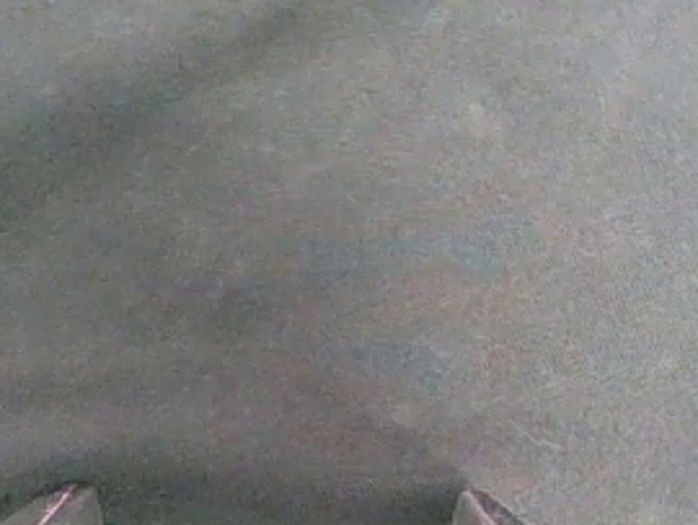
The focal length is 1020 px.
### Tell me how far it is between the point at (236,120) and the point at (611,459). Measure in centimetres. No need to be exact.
approx 8 cm

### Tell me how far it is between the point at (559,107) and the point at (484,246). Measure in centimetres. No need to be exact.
approx 2 cm

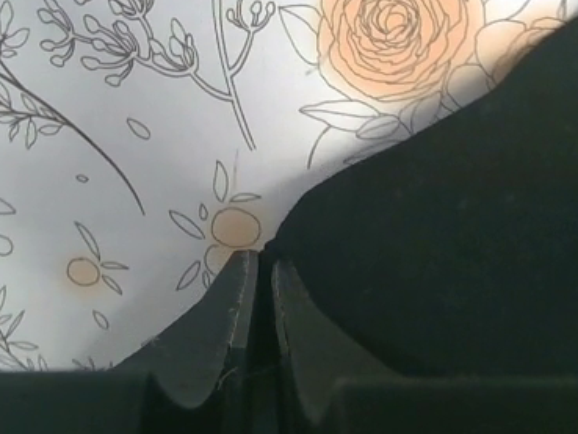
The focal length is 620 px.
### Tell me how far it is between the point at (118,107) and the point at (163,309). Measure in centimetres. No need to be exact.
approx 6 cm

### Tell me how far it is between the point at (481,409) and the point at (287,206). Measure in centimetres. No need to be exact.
approx 13 cm

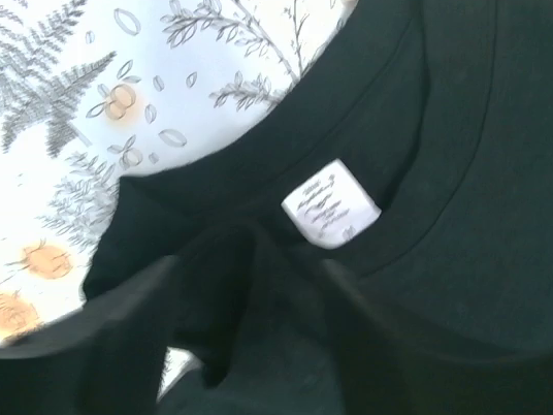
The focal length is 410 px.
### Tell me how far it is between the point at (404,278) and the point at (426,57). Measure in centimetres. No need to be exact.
approx 9 cm

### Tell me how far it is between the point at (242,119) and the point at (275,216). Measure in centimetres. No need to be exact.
approx 4 cm

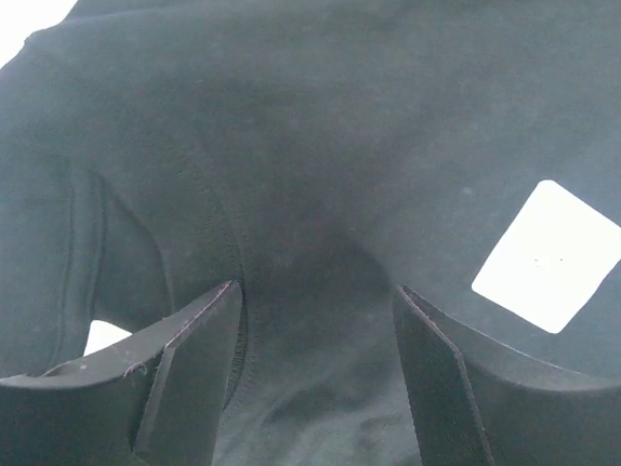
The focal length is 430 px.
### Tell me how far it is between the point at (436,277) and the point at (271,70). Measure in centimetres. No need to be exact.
approx 9 cm

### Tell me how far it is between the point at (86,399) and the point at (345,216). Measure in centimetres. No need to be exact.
approx 10 cm

